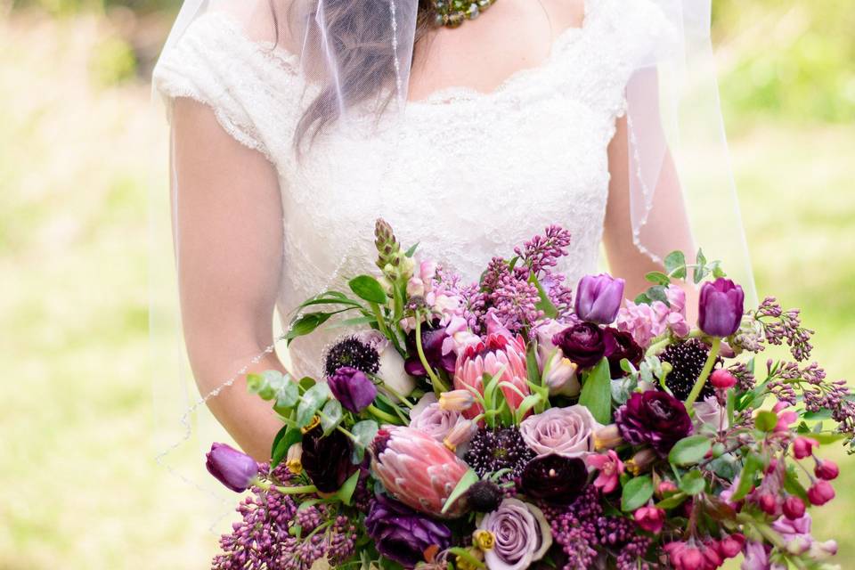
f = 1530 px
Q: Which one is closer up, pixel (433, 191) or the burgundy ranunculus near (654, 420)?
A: The burgundy ranunculus near (654, 420)
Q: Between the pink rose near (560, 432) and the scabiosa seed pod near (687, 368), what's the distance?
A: Approximately 0.13 metres
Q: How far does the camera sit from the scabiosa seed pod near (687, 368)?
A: Approximately 1.31 metres
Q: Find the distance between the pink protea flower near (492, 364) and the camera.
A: Approximately 1.27 metres
